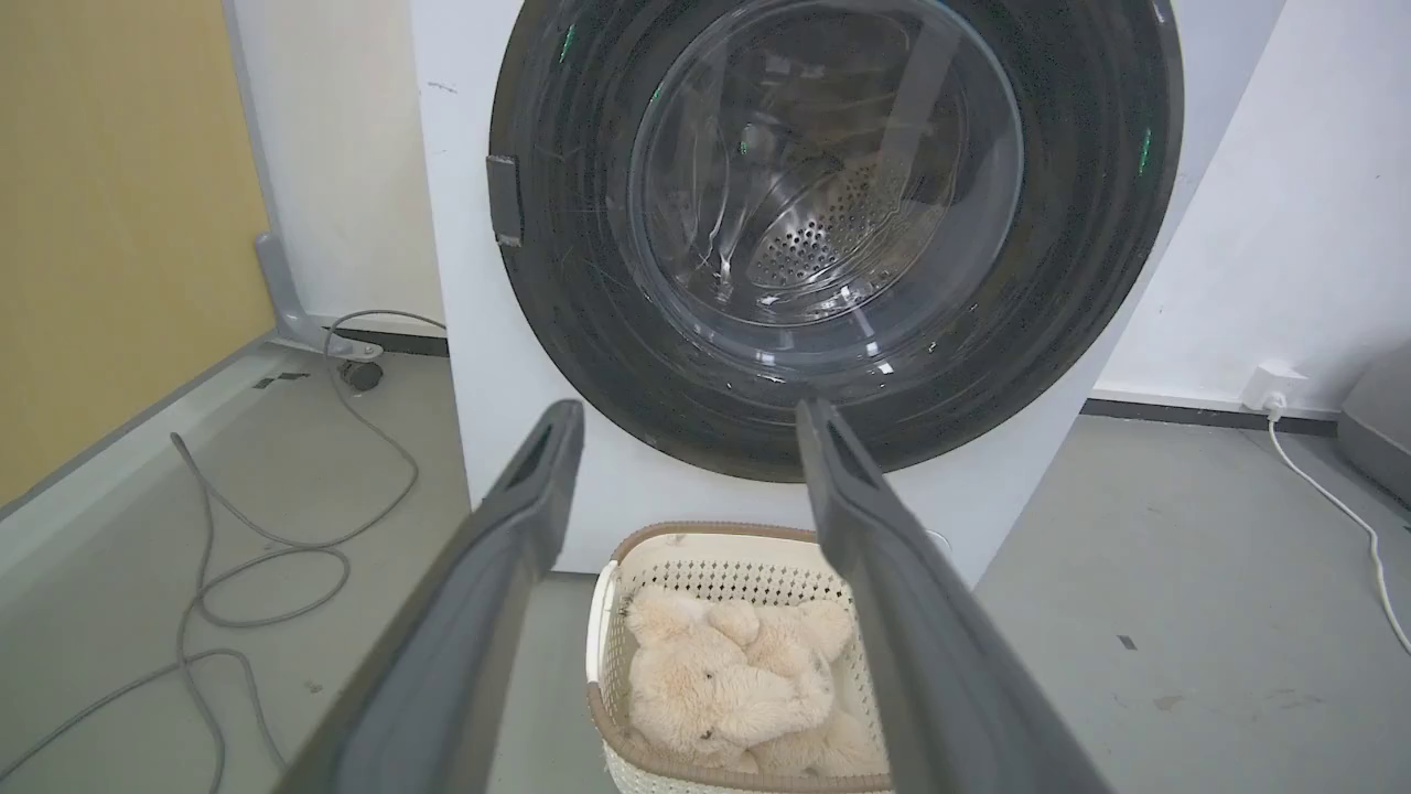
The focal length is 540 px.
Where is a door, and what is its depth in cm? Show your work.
Location: (573, 287)
Edge pixels: (497, 241), (1152, 241)
Size in the image = 1152 - 497 = 655 px
Actual size ~ 49.5 cm
Distance = focal length * actual size / size in the image = 540 * 49.5 / 655 = 40.8 cm
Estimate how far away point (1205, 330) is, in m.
1.09
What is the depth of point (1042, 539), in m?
0.84
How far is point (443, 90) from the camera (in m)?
0.38
